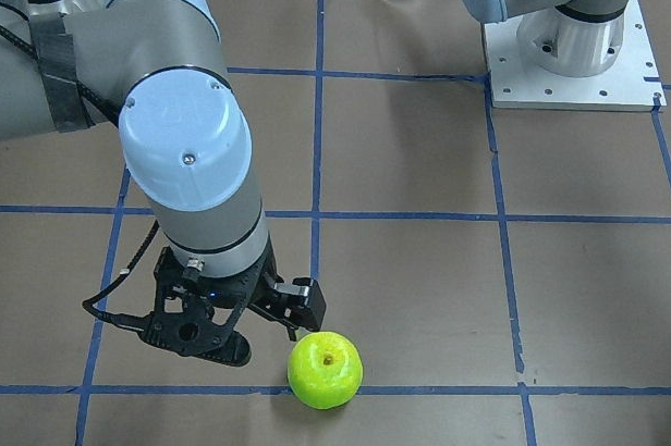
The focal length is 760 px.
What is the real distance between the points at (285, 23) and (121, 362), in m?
0.578
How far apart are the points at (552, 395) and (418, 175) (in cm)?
33.9
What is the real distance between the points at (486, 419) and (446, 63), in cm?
53.7
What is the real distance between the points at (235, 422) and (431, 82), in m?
0.564
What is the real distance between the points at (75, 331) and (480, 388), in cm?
47.0
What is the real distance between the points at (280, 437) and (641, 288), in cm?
47.7
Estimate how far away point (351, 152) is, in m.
1.026
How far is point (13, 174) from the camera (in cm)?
98.2
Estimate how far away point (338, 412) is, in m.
0.840
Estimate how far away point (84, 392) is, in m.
0.837
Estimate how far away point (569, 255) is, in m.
0.955
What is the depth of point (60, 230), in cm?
94.3
